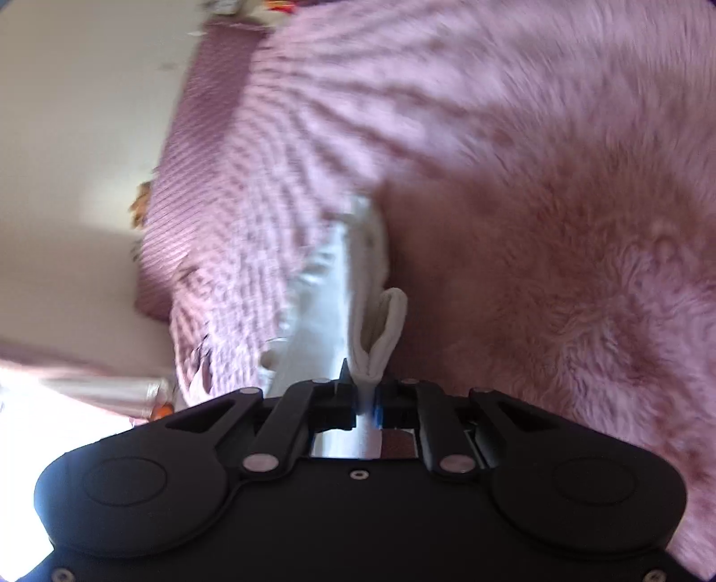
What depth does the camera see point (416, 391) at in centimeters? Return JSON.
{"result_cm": 9.2}

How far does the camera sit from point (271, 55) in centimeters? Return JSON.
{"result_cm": 116.9}

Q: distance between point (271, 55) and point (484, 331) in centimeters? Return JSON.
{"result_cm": 151.4}

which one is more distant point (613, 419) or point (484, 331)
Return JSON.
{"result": "point (484, 331)"}

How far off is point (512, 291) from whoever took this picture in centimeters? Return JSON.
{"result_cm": 19.0}

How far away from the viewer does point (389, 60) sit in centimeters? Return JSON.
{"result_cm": 37.2}

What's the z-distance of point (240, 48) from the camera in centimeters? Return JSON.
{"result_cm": 136.5}

